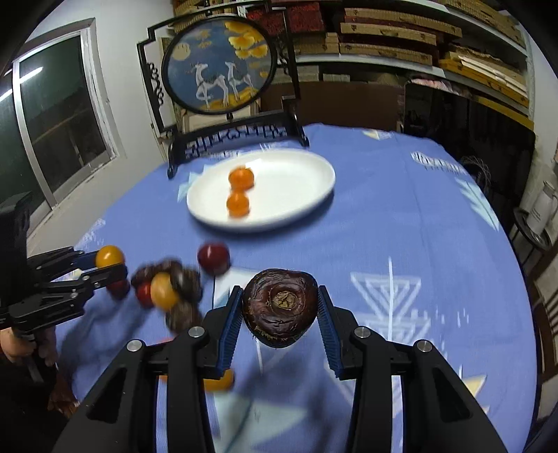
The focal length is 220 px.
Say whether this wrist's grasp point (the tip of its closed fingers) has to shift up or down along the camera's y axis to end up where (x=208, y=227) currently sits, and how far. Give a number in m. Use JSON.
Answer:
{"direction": "up", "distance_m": 0.052}

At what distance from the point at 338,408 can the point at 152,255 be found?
0.322 metres

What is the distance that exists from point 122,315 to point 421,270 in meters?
0.387

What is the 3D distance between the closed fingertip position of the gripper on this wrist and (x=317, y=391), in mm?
101

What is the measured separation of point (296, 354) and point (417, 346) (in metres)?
0.139

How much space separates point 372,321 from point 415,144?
561 millimetres

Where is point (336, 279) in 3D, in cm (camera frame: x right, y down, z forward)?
(6.3, 4.7, 23.4)

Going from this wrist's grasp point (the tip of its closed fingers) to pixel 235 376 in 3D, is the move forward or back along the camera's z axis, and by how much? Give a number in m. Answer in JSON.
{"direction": "forward", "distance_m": 0.035}

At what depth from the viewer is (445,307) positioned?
0.176 m

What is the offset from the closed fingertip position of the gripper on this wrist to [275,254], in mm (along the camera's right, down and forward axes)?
(-8, -15, 144)

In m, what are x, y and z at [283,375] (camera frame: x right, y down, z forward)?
(0.003, 0.122, 0.162)

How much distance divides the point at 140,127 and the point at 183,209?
1279 mm

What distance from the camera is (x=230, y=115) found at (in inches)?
20.06

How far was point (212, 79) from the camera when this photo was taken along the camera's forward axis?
1.415ft

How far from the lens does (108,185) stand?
101.3cm

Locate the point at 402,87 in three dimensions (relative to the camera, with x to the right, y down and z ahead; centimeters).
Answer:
(66.4, -82.2, 81.8)

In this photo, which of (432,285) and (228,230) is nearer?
(432,285)

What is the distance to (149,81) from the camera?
1.233 ft

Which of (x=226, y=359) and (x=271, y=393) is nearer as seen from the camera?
(x=226, y=359)

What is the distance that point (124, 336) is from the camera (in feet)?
0.632

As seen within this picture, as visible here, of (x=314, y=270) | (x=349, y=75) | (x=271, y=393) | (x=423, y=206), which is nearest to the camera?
(x=271, y=393)

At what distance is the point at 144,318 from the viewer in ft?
0.702

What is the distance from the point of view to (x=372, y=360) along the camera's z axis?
58 mm

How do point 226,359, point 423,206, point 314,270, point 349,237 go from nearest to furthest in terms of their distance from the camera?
point 226,359 → point 314,270 → point 349,237 → point 423,206

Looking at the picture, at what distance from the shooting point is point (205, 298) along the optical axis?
0.233m

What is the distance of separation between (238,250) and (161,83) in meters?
0.523

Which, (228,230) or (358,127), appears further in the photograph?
(358,127)
